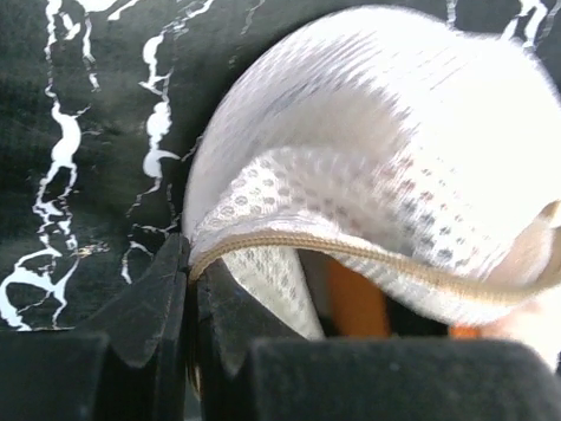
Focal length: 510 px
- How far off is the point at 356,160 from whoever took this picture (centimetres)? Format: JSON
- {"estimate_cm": 12.0}
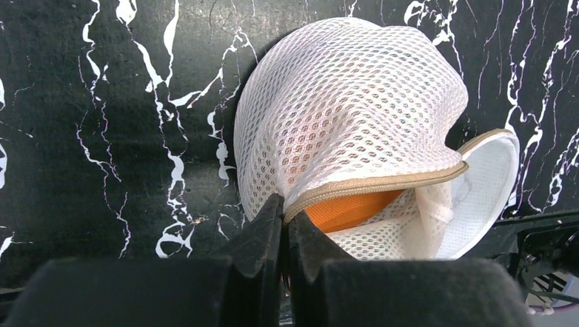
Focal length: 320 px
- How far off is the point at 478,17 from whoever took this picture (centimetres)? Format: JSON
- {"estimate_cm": 28.9}
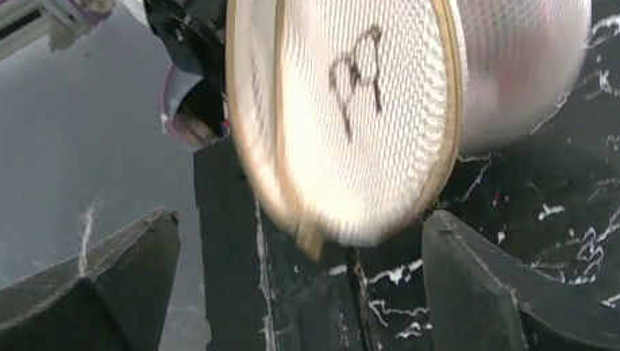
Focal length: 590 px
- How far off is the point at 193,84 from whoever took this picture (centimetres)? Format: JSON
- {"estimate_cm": 60.5}
